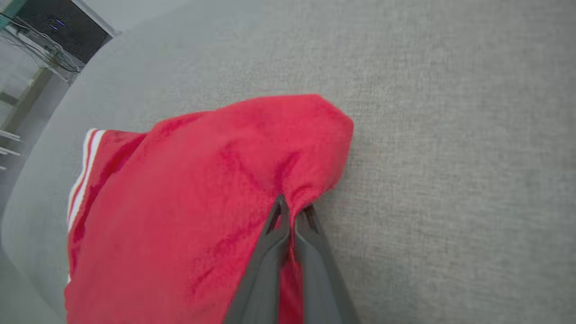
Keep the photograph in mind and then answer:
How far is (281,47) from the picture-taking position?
0.617ft

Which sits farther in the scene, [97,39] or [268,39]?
[97,39]

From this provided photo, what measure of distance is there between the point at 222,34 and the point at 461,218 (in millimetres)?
272

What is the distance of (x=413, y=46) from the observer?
138mm

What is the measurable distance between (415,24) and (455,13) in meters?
0.024

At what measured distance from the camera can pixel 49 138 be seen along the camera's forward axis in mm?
373

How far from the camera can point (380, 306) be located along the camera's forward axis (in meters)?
0.100

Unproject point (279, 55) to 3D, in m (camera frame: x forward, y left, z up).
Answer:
(0.184, 0.007, 0.104)

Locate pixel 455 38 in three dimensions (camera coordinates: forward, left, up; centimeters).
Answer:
(12.9, -10.1, 8.6)

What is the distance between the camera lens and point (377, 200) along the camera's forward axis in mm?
114

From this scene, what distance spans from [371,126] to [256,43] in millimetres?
145

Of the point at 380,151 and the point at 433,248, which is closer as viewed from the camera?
the point at 433,248

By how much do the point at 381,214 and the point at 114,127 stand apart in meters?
0.308

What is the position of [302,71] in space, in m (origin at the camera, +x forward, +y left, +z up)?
(0.167, -0.011, 0.082)

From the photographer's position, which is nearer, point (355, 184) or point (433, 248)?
point (433, 248)

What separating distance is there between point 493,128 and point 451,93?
28mm

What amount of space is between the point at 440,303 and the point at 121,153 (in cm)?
23.3

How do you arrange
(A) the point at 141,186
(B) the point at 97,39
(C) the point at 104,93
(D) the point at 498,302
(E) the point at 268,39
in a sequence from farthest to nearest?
(B) the point at 97,39 → (C) the point at 104,93 → (E) the point at 268,39 → (A) the point at 141,186 → (D) the point at 498,302

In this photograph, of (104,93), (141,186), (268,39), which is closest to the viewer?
(141,186)

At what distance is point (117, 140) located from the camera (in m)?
0.186

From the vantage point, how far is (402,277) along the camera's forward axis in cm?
10.0

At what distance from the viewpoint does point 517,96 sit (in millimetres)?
105

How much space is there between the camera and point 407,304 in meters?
0.096
